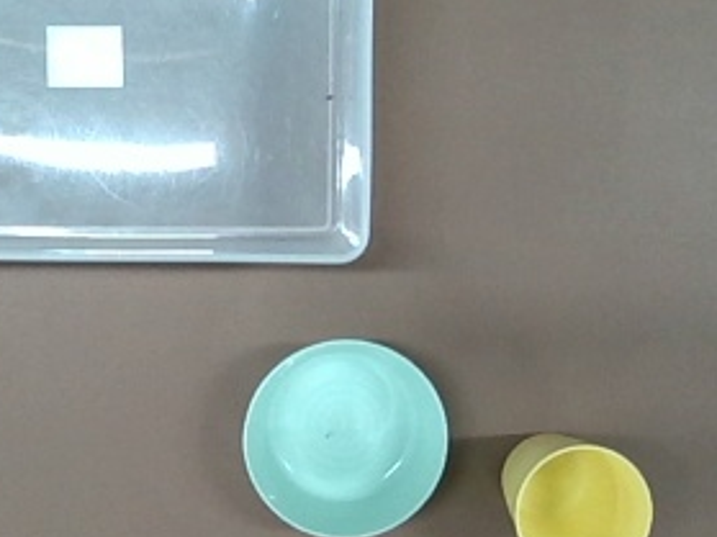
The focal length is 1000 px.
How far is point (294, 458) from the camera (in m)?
0.62
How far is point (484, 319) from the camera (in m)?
0.61
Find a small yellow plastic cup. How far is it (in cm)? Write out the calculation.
Location: (579, 510)
Edges: (507, 508), (654, 508)
Size in pixels = 654 - 507 = 147 px
Actual size ≈ 8.1 cm
Depth = focal length × actual size / size in pixels = 1000 × 8.1 / 147 = 55.1 cm
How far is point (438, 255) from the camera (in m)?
0.61
